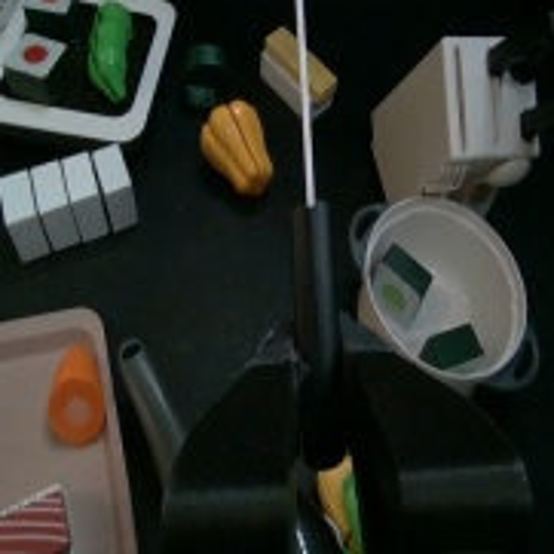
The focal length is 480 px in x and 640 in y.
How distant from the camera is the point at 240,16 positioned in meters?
0.576

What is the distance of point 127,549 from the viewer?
0.990ft

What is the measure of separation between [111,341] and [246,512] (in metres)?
0.324

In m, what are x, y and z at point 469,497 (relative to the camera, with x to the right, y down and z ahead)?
(0.029, 0.025, 0.070)

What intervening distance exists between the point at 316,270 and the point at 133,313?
0.295m

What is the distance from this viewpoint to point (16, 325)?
1.171 feet

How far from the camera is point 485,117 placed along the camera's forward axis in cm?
35.7

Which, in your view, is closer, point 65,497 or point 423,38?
point 65,497

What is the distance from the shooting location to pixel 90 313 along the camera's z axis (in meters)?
0.370

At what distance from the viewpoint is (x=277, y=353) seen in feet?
0.373

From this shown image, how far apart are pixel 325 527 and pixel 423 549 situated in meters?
0.235

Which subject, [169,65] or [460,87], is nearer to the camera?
[460,87]

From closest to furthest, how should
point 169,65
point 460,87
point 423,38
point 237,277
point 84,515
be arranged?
point 84,515
point 460,87
point 237,277
point 169,65
point 423,38

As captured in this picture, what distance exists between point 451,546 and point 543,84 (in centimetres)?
63.9

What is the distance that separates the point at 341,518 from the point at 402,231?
0.616 ft

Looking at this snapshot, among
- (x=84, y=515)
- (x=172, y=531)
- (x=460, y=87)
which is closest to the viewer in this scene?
(x=172, y=531)

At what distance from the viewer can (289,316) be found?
0.398m

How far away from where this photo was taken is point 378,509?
0.105 meters

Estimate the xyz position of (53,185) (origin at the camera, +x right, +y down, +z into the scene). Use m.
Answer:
(-0.177, -0.054, 0.388)

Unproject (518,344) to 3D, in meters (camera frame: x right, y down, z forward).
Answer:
(0.179, 0.037, 0.348)

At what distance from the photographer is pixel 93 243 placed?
0.411m

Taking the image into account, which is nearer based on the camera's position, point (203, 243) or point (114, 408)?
point (114, 408)

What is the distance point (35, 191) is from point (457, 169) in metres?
0.329
